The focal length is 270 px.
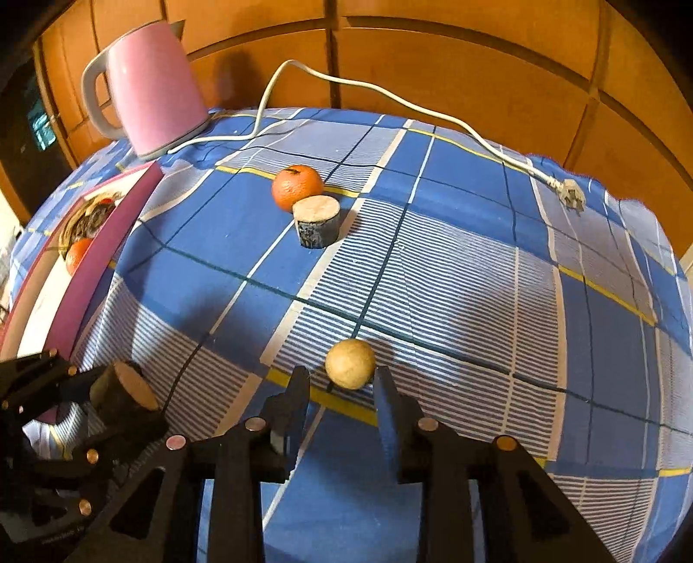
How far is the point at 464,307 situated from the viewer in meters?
0.146

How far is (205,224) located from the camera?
0.191m

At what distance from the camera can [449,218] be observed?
18.7 cm

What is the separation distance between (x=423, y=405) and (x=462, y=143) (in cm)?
29.7

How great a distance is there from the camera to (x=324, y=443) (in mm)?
109

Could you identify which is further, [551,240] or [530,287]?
[551,240]

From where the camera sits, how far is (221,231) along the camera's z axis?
0.610 ft

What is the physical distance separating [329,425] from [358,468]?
0.98 inches

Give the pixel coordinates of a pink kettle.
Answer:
(152, 87)

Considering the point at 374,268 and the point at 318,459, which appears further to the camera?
the point at 374,268

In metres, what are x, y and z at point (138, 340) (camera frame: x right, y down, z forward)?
(-0.132, 0.025, 0.136)

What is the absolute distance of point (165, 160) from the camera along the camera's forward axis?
11.06 inches

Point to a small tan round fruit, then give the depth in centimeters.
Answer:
(350, 363), 11.0 centimeters

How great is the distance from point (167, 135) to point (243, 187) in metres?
0.229

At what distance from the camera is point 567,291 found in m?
0.148

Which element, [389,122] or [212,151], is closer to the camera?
[212,151]

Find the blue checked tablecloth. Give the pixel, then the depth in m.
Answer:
(477, 282), 0.155 m

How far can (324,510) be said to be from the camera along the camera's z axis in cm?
9.0

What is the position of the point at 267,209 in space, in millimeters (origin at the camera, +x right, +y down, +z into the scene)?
(-58, -74, 197)

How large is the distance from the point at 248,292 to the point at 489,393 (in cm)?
14.9

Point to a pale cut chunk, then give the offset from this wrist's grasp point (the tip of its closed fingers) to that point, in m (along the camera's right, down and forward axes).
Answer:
(316, 221), offset (-0.016, -0.085, 0.026)
